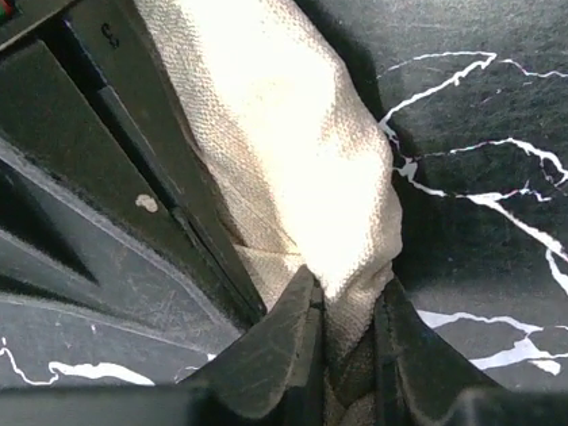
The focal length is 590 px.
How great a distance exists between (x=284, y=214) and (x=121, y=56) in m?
0.05

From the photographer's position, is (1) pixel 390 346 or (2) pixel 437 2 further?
(2) pixel 437 2

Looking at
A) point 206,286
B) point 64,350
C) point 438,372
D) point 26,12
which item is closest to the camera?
point 438,372

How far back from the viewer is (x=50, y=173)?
0.10 m

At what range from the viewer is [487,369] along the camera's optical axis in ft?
0.49

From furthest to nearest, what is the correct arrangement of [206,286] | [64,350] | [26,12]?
[64,350] > [206,286] > [26,12]

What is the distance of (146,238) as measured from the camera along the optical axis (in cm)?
11.2

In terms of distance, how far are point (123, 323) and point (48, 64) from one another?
0.06 meters

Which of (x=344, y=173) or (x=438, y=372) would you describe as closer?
(x=438, y=372)

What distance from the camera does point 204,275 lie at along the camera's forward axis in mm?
124

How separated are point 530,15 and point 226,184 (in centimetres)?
7.5

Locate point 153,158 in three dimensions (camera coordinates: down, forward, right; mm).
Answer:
(-11, 120, -25)

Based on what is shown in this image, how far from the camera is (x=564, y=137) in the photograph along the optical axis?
0.12m

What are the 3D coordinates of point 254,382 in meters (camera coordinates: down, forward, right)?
(0.022, 0.079, -0.004)

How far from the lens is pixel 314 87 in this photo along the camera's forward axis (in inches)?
4.83

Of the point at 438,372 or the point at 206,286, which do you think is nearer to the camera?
the point at 438,372

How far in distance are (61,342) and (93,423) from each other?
0.20 m

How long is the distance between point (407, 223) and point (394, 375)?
2.56 inches

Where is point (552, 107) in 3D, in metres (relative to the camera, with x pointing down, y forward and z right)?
(-0.022, 0.115, 0.056)

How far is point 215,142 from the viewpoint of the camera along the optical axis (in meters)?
0.13

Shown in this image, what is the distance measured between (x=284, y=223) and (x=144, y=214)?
3.6 cm

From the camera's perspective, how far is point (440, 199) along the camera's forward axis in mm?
134

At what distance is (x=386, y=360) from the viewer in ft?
0.28
